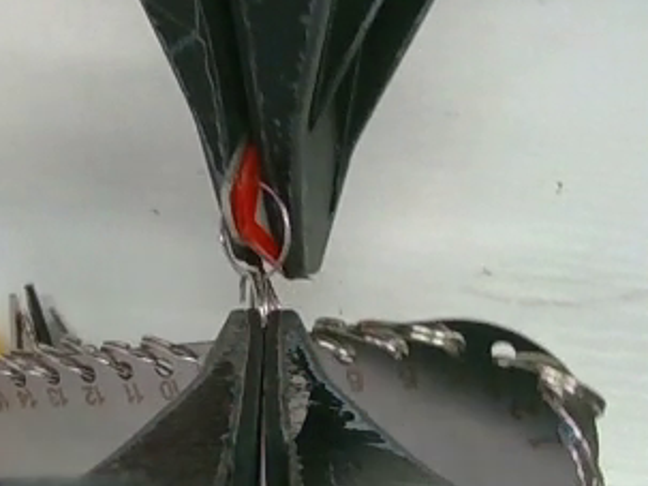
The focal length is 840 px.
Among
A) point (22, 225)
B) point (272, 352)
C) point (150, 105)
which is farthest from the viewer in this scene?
point (150, 105)

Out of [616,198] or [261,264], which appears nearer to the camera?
[261,264]

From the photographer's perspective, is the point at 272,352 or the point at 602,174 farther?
the point at 602,174

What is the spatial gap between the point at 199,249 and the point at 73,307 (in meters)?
0.043

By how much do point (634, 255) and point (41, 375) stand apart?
17.1cm

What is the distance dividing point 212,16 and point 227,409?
68mm

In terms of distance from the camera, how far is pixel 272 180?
154mm

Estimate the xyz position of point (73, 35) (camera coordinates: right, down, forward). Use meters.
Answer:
(-0.098, -0.081, 0.318)

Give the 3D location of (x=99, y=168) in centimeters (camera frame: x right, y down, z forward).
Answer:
(-7.7, -2.6, 28.3)

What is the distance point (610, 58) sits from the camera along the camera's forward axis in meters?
0.292

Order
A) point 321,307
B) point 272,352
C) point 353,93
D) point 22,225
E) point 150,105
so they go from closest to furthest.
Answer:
point 272,352
point 353,93
point 321,307
point 22,225
point 150,105

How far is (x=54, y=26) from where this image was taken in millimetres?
322

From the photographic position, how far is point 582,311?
0.796ft

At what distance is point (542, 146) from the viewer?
27.4 centimetres

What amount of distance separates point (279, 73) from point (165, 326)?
0.131 metres

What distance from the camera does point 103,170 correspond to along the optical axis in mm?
282

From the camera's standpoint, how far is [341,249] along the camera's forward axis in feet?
0.848

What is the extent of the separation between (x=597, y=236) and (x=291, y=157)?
0.453 ft

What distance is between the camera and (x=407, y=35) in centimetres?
17.2

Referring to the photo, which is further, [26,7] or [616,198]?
[26,7]

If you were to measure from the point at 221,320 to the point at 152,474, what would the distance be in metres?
0.171

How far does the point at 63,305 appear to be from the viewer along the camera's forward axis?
0.836ft

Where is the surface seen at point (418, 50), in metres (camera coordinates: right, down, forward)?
(0.033, -0.069, 0.301)
